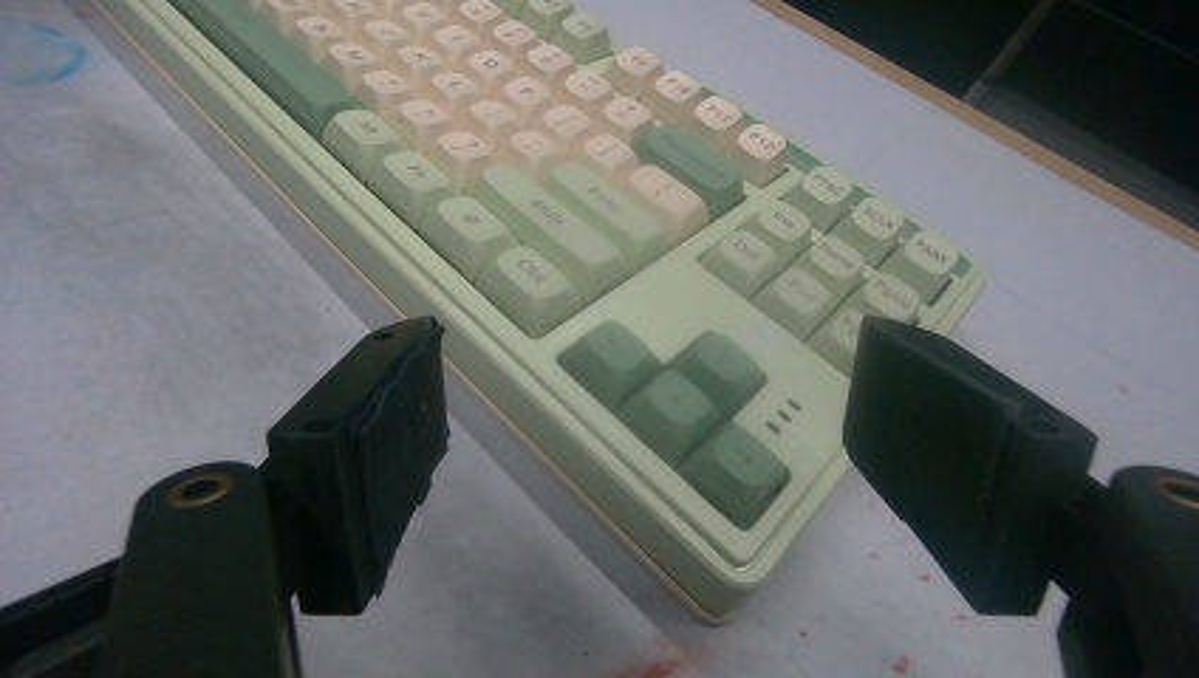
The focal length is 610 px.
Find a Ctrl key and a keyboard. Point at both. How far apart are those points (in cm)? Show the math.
Ctrl key: at (521, 283), depth ≈ 14.9 cm
Keyboard: at (651, 261), depth ≈ 17.3 cm
Gap across the image ≈ 3.5 cm
Depth gap = 17.3 − 14.9 = 2.4 cm
Total distance = √(gap across the image² + depth gap²) = √(3.5² + 2.4²) = 4.2 cm
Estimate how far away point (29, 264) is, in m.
0.153
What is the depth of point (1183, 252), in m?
0.319
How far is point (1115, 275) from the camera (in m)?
0.286
